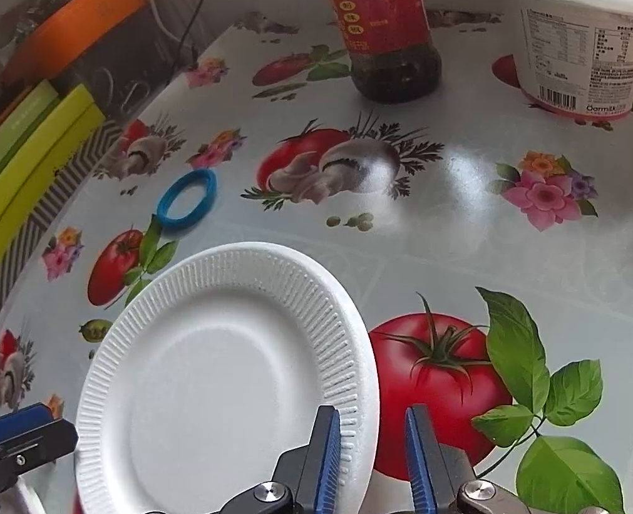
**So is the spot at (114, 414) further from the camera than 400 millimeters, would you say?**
no

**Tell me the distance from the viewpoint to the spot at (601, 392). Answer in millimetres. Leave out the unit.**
106

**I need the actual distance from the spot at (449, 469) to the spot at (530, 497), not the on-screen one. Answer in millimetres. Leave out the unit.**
53

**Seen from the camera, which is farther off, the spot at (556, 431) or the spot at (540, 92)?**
spot at (540, 92)

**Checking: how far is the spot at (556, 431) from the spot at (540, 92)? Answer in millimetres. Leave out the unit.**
204

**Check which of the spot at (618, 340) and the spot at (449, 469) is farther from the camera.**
spot at (618, 340)

